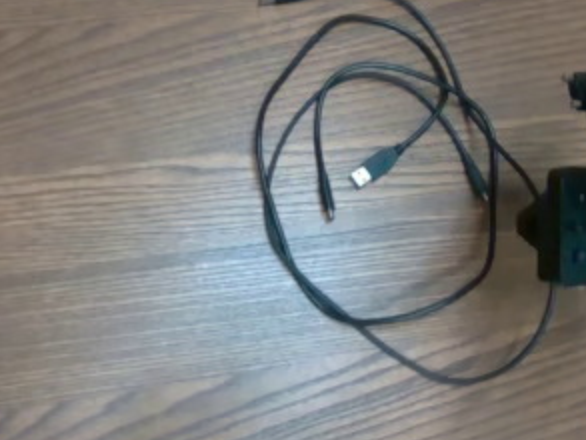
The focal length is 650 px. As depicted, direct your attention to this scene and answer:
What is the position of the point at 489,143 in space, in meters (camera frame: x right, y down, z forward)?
(0.158, -0.062, 0.522)

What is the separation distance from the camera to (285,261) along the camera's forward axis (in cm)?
48.0

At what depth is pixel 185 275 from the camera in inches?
18.55

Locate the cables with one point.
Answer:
[383,165]

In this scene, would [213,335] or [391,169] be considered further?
[391,169]

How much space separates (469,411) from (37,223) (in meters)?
0.340

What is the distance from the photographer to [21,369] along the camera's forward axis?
0.444 metres

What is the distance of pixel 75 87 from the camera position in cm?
49.6

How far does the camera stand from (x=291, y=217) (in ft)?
1.609

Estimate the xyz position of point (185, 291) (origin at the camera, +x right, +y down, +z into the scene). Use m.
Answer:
(-0.078, 0.051, 0.469)

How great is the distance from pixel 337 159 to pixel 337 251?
7.3 centimetres

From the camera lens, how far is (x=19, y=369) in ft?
1.457

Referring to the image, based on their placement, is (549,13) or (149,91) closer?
(149,91)

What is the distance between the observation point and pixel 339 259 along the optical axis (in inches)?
19.14

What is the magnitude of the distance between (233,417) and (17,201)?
219 millimetres

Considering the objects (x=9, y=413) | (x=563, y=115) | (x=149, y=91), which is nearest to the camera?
(x=9, y=413)

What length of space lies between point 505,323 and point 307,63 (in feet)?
0.832

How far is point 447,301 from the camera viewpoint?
485 mm
